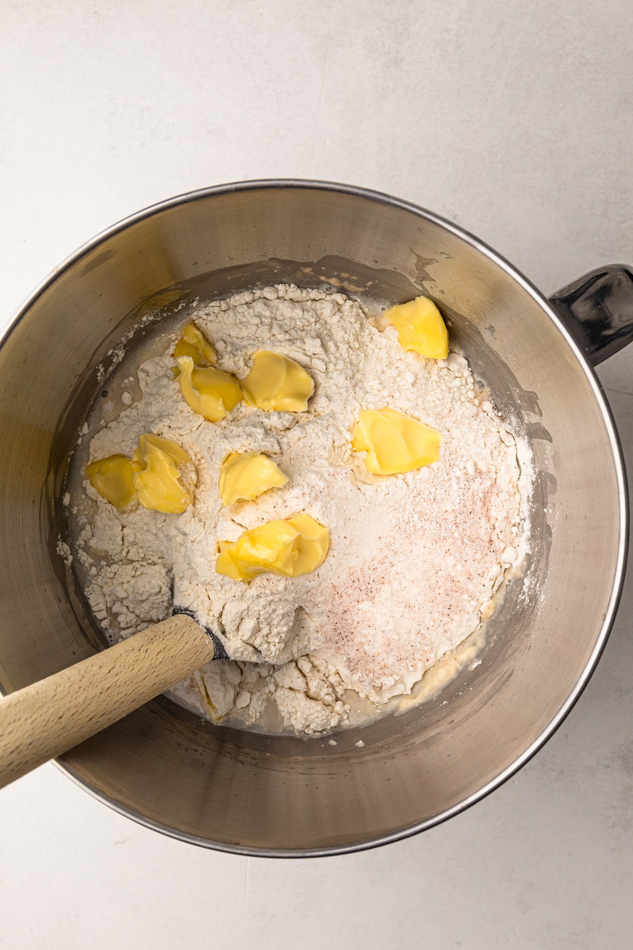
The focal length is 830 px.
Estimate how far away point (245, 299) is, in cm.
32.9
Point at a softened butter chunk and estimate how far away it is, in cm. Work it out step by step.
Pixel: (275, 549)
Edge pixels: (216, 563), (328, 537)
Apparent size = √((328 - 216)² + (563 - 537)²) = 115 px
Real size ≈ 4.2 cm
Distance = focal length · real size / apparent size = 830 · 4.2 / 115 = 30.3 cm
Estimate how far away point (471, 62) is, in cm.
34.0
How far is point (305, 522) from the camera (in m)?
0.307
